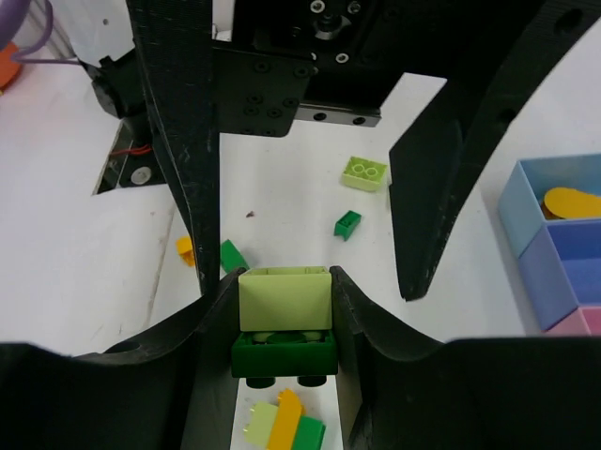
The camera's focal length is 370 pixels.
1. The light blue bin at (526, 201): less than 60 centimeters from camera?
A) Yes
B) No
A) Yes
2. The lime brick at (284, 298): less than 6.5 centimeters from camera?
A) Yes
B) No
B) No
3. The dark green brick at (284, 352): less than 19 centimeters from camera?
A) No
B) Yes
B) Yes
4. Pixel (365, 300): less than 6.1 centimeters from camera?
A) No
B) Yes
A) No
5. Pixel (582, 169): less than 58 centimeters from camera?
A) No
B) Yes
B) Yes
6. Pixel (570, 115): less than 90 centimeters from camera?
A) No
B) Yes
B) Yes
